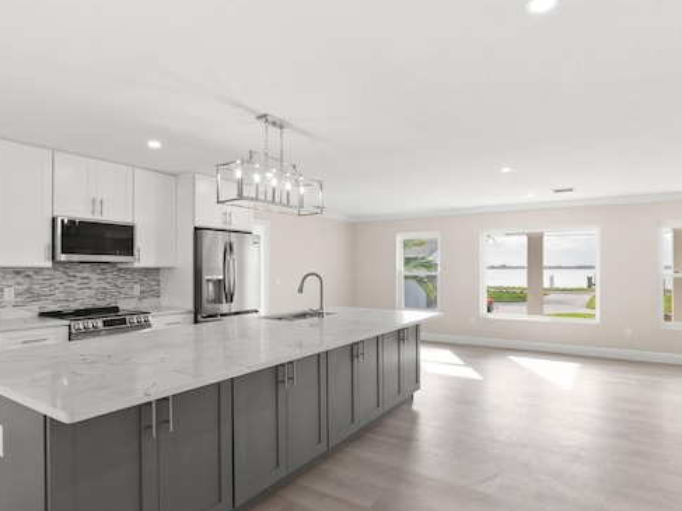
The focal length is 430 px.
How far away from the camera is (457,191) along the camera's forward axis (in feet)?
19.3

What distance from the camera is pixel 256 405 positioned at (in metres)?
2.28

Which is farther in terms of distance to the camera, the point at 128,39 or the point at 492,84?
the point at 492,84

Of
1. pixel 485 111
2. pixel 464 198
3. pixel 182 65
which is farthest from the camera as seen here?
pixel 464 198

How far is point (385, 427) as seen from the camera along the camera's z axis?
354 cm

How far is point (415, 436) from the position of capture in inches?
132

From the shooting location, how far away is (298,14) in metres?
1.86

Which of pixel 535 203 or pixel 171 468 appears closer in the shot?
pixel 171 468

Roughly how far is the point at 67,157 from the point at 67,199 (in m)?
0.38

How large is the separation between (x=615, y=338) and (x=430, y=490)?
202 inches

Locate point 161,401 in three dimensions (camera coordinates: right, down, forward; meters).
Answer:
(-0.75, 0.61, 1.79)

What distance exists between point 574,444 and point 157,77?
3737 millimetres

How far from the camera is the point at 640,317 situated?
20.1 ft

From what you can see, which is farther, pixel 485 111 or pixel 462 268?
pixel 462 268

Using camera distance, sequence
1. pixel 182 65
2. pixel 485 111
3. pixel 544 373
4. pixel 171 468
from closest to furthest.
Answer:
1. pixel 171 468
2. pixel 182 65
3. pixel 485 111
4. pixel 544 373

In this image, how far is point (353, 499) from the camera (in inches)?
95.0

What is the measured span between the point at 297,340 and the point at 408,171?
272cm

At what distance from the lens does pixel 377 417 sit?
11.3ft

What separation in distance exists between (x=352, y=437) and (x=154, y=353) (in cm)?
171

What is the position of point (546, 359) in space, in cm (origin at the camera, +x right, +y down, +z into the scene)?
(296, 149, 619)

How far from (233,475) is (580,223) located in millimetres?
6342

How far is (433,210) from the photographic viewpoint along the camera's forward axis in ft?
25.2

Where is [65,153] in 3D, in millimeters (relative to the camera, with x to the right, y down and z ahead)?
(-2493, -919, 3921)
